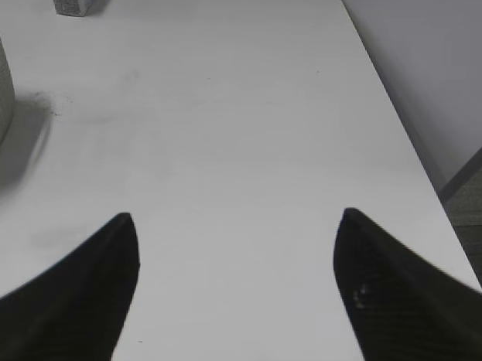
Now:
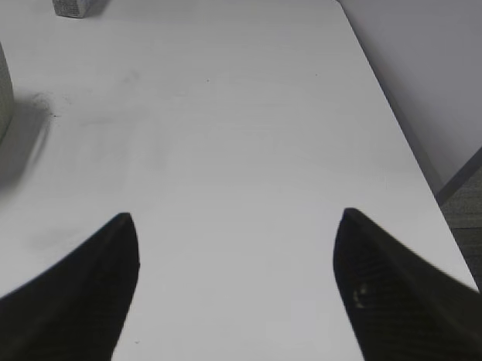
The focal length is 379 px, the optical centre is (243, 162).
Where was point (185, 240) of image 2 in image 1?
[186, 239]
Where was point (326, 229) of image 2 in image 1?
[327, 228]
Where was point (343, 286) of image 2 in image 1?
on the gripper
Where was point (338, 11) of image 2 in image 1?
[339, 9]
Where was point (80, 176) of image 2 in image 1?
[81, 175]
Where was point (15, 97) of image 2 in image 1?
[16, 95]
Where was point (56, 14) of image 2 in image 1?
[57, 12]
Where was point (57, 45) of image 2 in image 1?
[58, 43]
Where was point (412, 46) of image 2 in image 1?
[415, 44]
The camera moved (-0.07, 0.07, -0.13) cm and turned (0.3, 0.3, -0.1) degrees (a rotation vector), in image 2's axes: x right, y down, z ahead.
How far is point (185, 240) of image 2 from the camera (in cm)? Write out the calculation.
Match in image 1: (186, 239)
Lens distortion: small
Corrected for the turn = (186, 239) rotated by (-0.3, -0.3, 0.1) degrees = (184, 241)
Shift in x = 184 - 185 = -1 px, too small to triangulate
Depth by eye ≈ 33.4 cm
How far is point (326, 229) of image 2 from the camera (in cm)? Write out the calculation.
Match in image 1: (327, 228)
Lens distortion: small
Corrected for the turn = (327, 228) rotated by (-0.3, -0.3, 0.1) degrees = (325, 230)
Shift in x = 325 - 326 = -1 px, too small to triangulate
Depth by eye ≈ 35.4 cm
